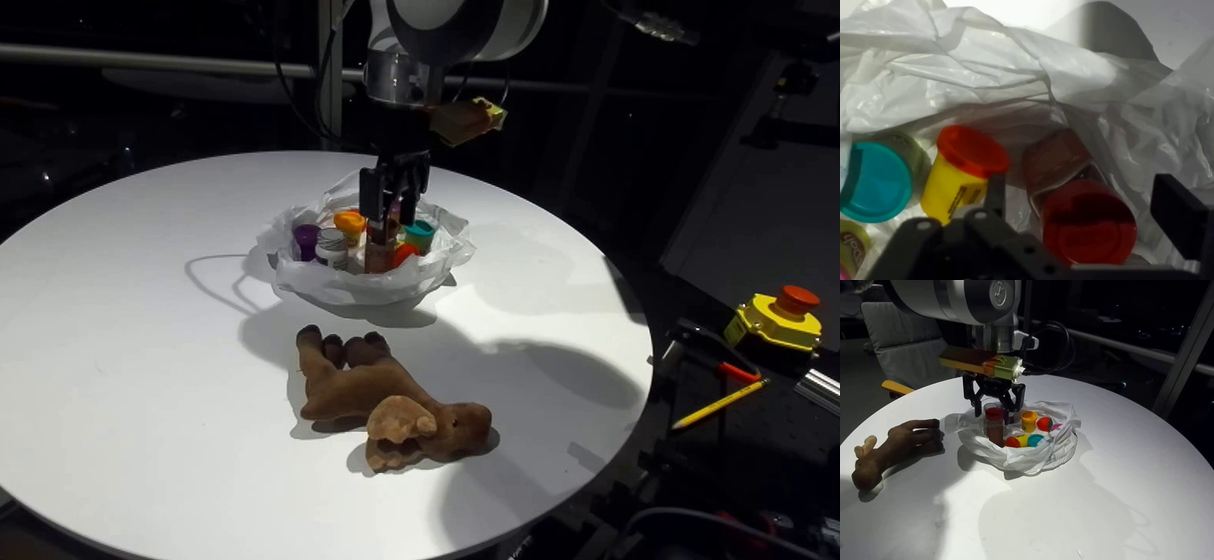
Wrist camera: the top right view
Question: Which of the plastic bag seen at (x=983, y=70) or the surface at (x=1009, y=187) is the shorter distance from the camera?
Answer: The plastic bag seen at (x=983, y=70)

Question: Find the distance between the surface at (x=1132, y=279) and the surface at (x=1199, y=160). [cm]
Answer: Approximately 13.0 centimeters

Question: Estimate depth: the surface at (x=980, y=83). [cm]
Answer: Approximately 18.2 centimeters

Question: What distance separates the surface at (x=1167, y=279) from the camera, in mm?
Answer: Approximately 93 millimeters

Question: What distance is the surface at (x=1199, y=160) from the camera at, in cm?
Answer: Approximately 19.9 centimeters

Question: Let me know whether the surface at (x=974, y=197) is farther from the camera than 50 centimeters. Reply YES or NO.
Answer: NO

